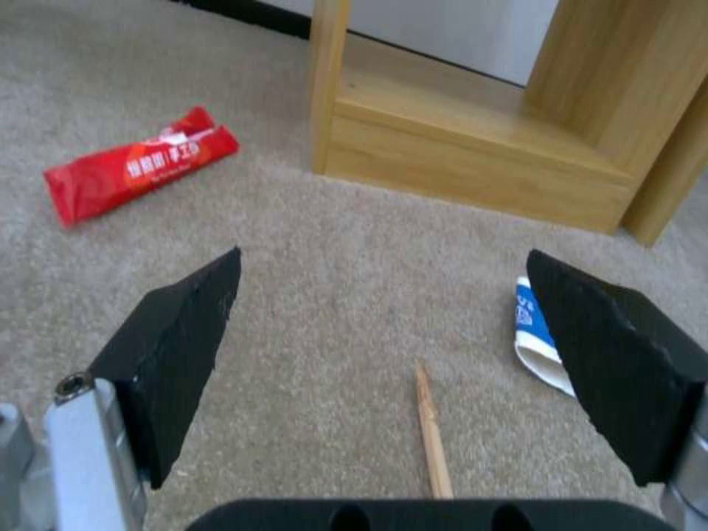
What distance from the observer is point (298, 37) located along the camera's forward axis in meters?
1.076

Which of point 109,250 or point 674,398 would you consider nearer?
point 674,398

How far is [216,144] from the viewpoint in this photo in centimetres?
51.4

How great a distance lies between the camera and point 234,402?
12.10 inches

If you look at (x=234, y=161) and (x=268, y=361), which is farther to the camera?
(x=234, y=161)

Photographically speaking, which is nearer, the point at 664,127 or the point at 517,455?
the point at 517,455

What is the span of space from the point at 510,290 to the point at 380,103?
0.285m

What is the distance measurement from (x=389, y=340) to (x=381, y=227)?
0.168m

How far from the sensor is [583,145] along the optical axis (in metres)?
0.729

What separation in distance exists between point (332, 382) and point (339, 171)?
30.0 cm

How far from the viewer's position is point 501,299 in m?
0.491

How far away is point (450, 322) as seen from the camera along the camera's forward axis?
437mm

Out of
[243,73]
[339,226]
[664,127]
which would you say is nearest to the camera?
[339,226]

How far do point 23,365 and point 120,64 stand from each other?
1.673ft

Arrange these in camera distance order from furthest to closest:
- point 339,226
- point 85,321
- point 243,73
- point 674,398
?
point 243,73
point 339,226
point 85,321
point 674,398

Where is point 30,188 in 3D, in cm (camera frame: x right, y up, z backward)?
(-35.7, 6.3, -39.3)

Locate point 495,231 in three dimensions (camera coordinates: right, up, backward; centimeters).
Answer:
(23.9, 4.1, -60.4)

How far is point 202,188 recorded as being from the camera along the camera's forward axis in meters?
0.472

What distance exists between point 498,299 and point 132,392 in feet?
1.592

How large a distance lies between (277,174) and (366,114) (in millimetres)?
149

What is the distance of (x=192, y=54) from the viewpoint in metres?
0.757

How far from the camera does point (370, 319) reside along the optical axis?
0.407 meters

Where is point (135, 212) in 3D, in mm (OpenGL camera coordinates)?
(-251, 44, -410)
